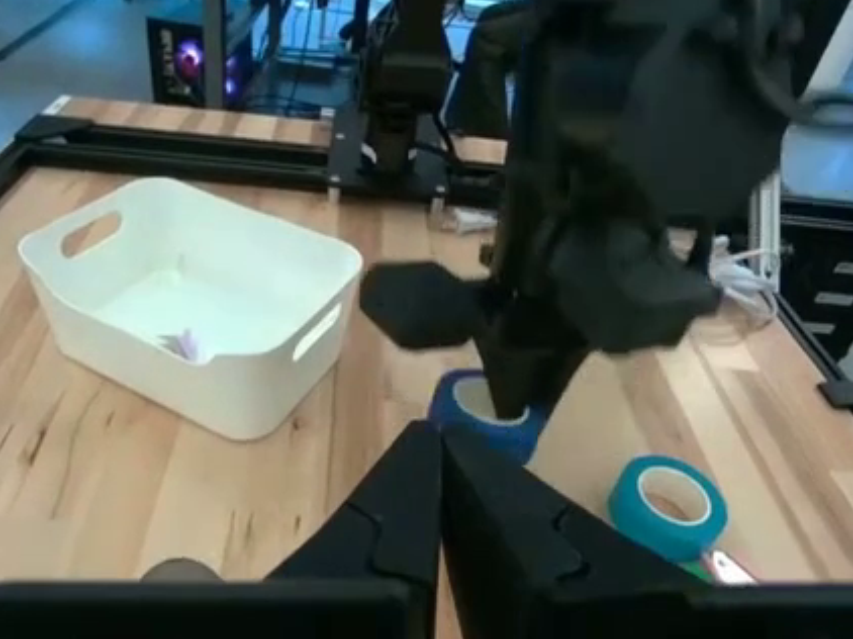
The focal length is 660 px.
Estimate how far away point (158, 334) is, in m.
0.477
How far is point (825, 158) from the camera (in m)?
3.079
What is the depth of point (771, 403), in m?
0.499
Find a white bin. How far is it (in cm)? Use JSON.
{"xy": [199, 298], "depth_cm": 51.6}
